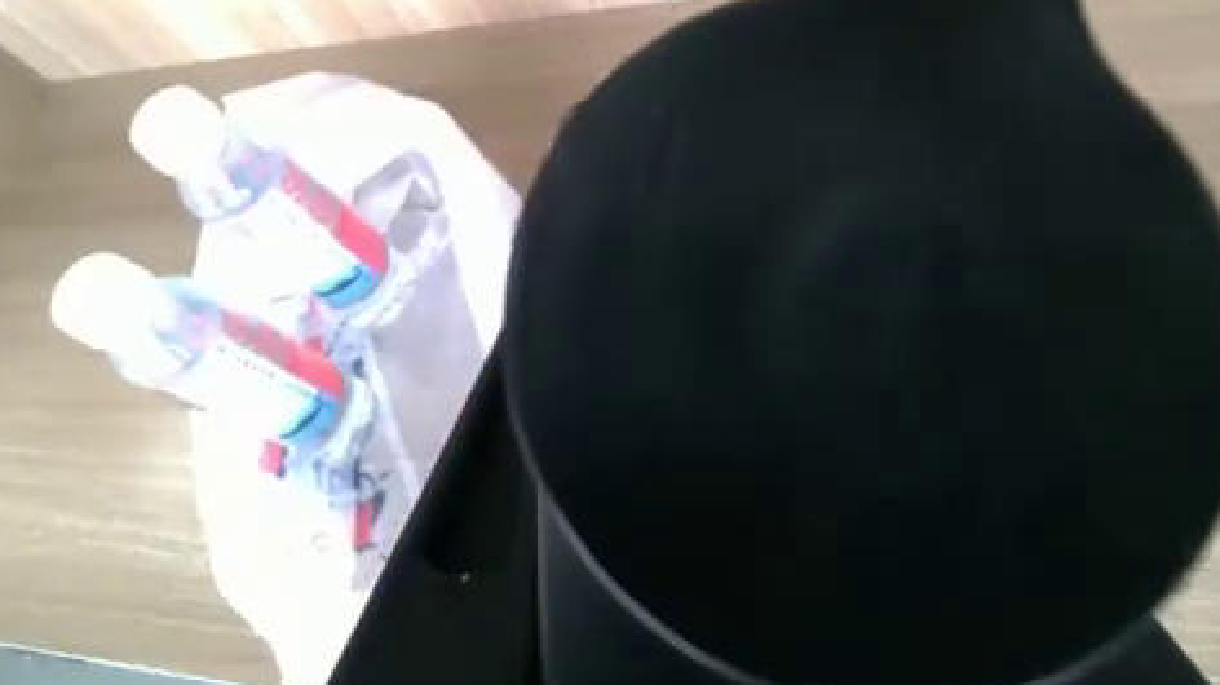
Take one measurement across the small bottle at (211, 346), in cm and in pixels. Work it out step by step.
Real size ≈ 4.7 cm
Edges: (184, 398), (230, 311)
Size in the image = √((230 - 184)² + (398 - 311)²) = 98 px
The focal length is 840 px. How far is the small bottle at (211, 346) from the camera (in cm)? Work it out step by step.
Distance from the camera = focal length · real size / size in the image = 840 · 4.7 / 98 = 40.3 cm
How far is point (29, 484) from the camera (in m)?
0.58
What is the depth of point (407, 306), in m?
0.54
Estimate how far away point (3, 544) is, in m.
0.56
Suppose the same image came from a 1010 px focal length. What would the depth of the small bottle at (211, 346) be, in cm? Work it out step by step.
Distance from the camera = focal length · real size / size in the image = 1010 · 4.7 / 98 = 48.4 cm
